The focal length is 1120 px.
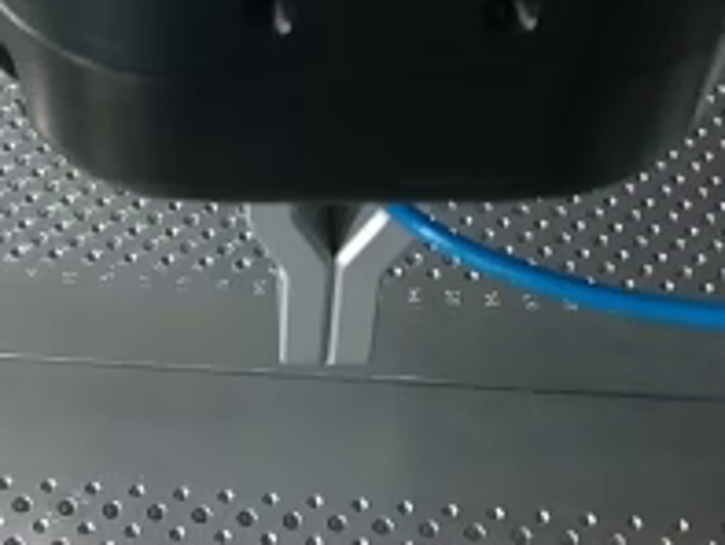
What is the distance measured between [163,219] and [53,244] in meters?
0.061

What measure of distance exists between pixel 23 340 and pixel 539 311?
10.26 inches

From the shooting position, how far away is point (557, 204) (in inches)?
24.97

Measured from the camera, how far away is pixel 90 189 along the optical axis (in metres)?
0.612

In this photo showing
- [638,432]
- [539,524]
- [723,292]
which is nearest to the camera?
[539,524]

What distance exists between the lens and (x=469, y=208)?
2.054 ft

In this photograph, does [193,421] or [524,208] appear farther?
[524,208]

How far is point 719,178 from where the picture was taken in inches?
25.97

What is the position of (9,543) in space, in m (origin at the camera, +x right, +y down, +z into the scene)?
(-0.152, 0.117, 0.469)

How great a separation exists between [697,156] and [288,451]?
0.313 m

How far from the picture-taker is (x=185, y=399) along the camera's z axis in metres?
0.525

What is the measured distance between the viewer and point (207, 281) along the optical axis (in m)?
0.574

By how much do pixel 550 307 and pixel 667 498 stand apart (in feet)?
0.378

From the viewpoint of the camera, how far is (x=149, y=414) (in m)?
0.517

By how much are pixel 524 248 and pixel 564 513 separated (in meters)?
0.159

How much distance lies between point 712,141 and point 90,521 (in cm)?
42.1

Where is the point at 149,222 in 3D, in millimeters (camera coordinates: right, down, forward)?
(-115, -27, 598)

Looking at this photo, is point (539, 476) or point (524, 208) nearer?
point (539, 476)

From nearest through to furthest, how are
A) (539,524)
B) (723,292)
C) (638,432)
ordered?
(539,524), (638,432), (723,292)

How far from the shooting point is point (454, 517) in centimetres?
49.9

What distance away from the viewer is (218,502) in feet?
1.610

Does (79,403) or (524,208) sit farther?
(524,208)

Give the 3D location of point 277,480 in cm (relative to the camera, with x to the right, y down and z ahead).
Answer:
(-3.8, 9.4, 50.1)
